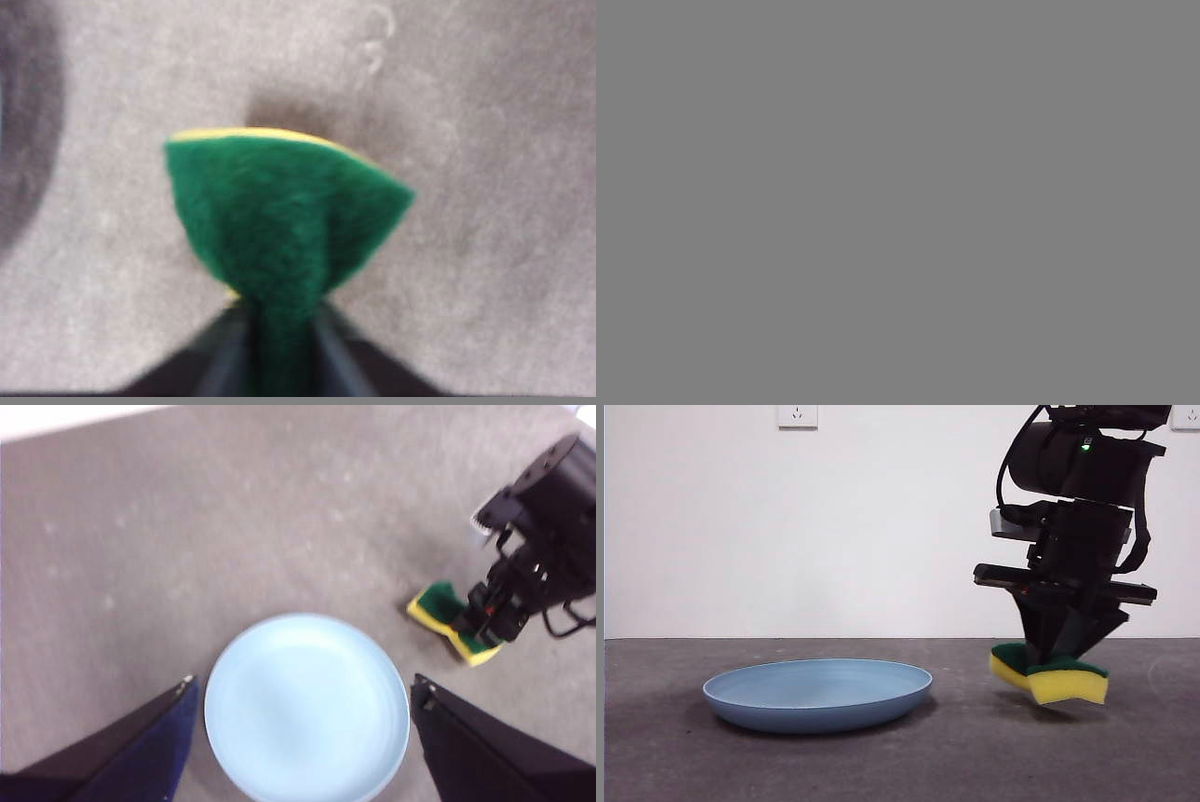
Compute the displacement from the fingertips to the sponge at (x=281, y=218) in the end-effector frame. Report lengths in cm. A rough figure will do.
right 0 centimeters, up 3 centimeters, back 1 centimeter
